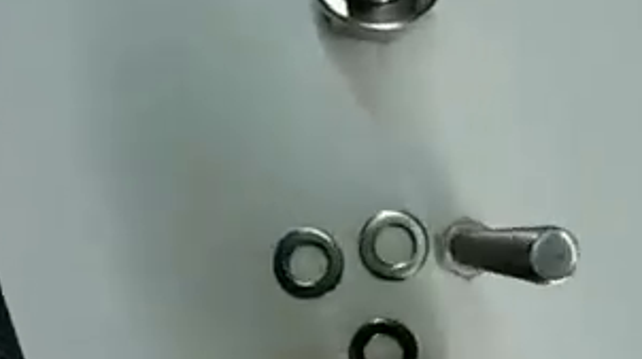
Operator: Planning a pinch grasp: is the washer at x=302, y=236 narrower than the 0.9 centimetres finger gap? Answer in JSON.
Robot: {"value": false}
Operator: Can you tell how far the washer at x=302, y=236 is from the camera, in centimetres? Answer in JSON.
Robot: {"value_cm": 12.7}
